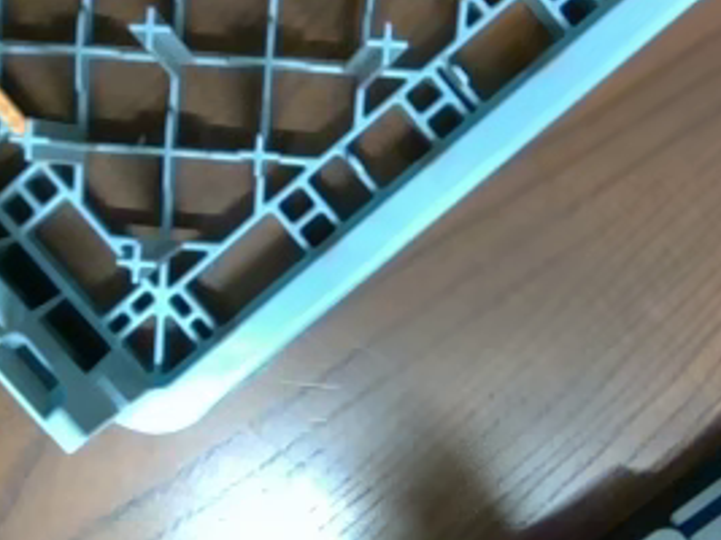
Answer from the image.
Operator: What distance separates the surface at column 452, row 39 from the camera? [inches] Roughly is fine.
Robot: 14 inches
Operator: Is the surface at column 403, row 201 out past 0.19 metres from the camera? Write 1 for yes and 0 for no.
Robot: 1
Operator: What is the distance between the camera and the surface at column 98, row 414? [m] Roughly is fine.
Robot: 0.30 metres
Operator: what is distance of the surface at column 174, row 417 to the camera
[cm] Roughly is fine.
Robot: 35 centimetres
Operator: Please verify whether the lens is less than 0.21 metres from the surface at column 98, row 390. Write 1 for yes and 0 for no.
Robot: 0
